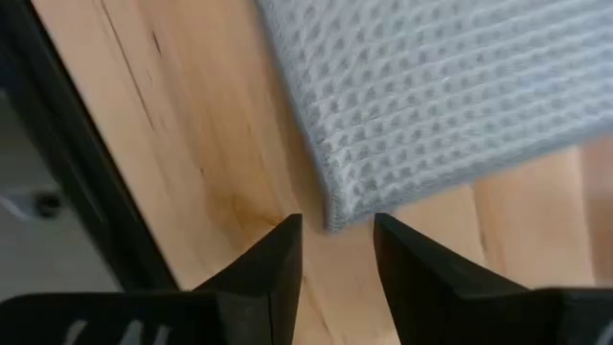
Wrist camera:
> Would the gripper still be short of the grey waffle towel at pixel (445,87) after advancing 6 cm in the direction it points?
Nope
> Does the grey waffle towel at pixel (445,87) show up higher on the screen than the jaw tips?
Yep.
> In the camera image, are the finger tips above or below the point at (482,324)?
In the camera image, the finger tips are above the point at (482,324).
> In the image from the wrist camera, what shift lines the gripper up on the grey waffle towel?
Slide 4.1 cm to the right and 4.5 cm up.
